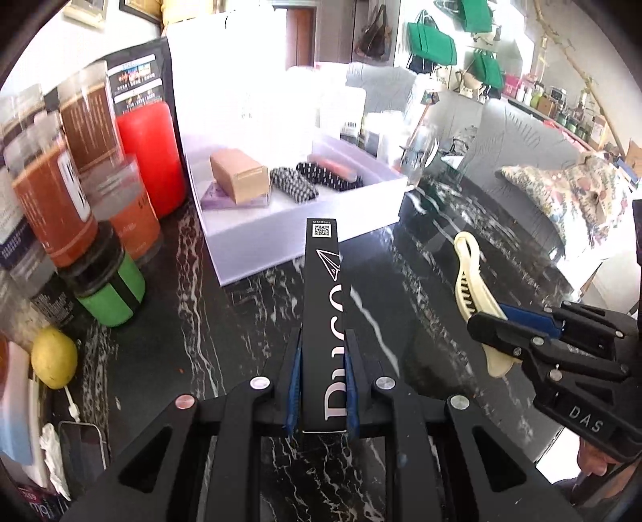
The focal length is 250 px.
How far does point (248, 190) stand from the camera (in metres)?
0.26

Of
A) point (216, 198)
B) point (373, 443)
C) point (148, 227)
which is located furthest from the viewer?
point (216, 198)

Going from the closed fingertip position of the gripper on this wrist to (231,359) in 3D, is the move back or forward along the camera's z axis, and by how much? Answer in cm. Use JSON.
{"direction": "forward", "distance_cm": 4.2}

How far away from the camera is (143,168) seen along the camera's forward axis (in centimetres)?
22.0

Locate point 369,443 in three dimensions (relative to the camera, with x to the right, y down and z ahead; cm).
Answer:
(3.4, 11.7, 13.6)

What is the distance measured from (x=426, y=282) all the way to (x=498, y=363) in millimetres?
129

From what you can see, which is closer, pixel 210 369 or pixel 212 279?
pixel 210 369

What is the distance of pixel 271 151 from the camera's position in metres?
0.37

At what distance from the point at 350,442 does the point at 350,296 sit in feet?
0.41

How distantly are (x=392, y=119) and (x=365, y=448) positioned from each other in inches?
14.02

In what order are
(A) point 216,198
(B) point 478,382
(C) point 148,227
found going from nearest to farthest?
(B) point 478,382, (C) point 148,227, (A) point 216,198

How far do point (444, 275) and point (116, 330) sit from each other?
0.34 metres

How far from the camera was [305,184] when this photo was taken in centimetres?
29.5

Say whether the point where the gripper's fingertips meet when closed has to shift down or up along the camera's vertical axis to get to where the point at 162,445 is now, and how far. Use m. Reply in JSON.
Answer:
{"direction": "down", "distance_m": 0.017}

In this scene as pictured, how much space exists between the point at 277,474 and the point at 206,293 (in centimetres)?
16.5

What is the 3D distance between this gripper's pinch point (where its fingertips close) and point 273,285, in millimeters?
103

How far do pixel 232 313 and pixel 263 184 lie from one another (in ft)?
0.50

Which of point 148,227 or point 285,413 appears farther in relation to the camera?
point 148,227

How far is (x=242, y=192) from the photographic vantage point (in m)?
0.26

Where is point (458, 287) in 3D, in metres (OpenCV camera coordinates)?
(0.093, 0.011, 0.145)

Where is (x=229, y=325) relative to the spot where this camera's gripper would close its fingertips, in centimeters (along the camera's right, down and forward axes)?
(-7.5, 1.0, 6.3)

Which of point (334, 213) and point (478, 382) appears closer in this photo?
point (478, 382)

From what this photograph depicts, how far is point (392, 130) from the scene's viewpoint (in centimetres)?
28.3

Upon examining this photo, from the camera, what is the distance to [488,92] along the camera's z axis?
1.55 meters

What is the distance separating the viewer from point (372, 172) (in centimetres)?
30.2

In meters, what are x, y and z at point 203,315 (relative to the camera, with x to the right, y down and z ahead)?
(-0.102, 0.038, 0.197)

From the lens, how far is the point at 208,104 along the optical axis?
0.32 meters
